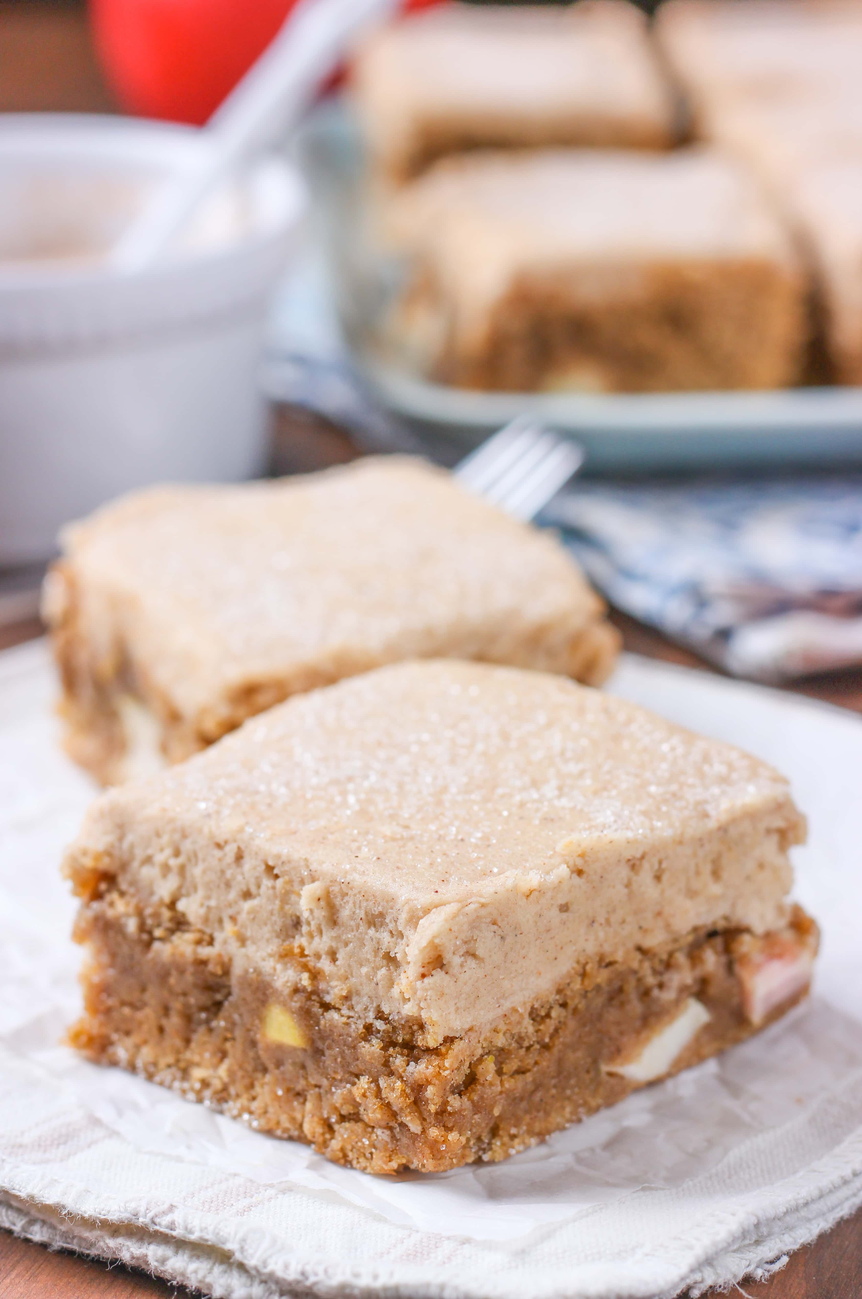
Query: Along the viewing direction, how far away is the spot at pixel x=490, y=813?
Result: around 0.218 metres
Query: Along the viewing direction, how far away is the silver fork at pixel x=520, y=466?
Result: around 0.331 metres
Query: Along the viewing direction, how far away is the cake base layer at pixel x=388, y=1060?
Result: around 0.210 metres
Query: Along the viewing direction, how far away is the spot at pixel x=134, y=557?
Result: around 0.277 metres
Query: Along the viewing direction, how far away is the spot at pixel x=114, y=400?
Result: around 0.335 metres
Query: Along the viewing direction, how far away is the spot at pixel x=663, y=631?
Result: around 0.321 metres
